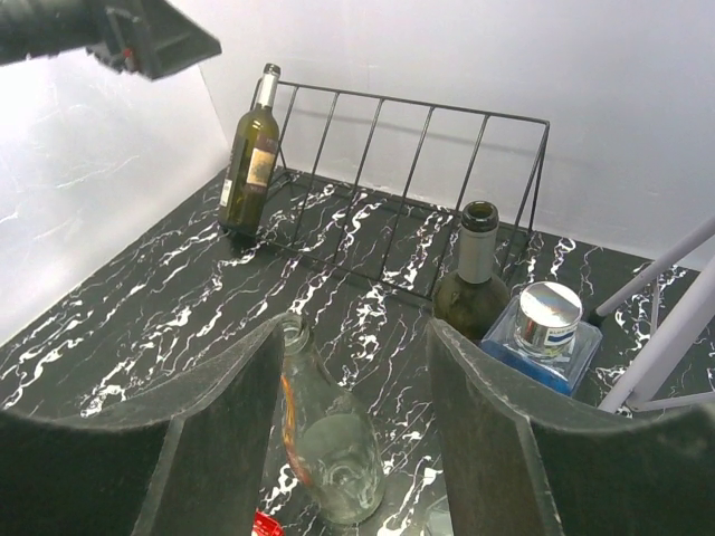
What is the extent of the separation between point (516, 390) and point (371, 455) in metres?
0.331

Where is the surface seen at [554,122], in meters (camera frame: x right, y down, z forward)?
(0.279, -0.214, 0.618)

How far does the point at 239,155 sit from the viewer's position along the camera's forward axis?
0.751 m

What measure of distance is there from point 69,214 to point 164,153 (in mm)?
223

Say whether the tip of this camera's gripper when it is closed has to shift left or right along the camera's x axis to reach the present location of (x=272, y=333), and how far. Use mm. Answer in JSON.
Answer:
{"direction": "left", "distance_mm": 24}

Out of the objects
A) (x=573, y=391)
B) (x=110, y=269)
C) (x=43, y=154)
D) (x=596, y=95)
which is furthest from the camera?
(x=110, y=269)

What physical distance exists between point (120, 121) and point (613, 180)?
841mm

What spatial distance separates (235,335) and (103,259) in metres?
0.356

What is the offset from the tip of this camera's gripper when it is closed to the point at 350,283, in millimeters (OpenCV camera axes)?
(-11, -3, 551)

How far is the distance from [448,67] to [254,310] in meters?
0.471

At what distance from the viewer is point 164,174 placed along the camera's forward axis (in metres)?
0.915

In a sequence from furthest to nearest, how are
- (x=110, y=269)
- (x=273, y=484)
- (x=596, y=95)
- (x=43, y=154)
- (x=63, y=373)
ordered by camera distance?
(x=110, y=269) > (x=43, y=154) > (x=63, y=373) > (x=596, y=95) > (x=273, y=484)

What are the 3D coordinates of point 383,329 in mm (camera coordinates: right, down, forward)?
(37, 82, 629)

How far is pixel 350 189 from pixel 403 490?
0.575m

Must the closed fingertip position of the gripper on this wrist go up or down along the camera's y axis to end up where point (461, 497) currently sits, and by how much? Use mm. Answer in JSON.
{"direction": "down", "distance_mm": 33}

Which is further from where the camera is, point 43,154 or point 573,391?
point 43,154

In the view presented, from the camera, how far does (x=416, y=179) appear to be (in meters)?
0.811

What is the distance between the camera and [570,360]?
258 millimetres

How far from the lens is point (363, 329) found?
633mm

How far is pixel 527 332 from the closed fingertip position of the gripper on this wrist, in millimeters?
144

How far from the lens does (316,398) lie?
313 mm

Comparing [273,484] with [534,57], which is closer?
[273,484]

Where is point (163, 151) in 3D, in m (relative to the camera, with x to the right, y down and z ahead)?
(-0.400, -0.250, 0.896)

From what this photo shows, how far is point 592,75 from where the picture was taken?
557 millimetres

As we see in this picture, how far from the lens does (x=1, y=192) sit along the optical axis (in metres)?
0.676

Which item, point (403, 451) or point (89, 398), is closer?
point (403, 451)

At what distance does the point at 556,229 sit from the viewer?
72.2 centimetres
